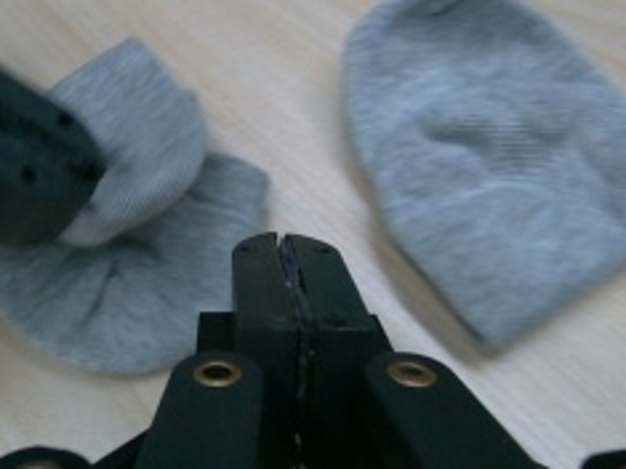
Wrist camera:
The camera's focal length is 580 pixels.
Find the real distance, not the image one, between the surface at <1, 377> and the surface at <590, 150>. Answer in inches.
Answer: about 6.2in
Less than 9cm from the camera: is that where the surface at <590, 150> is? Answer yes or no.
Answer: no
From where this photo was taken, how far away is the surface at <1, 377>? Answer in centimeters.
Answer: about 13.1cm
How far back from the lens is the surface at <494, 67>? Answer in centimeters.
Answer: about 17.9cm
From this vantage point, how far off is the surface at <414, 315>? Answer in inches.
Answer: about 5.7in
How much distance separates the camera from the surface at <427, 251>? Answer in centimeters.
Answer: about 14.2cm
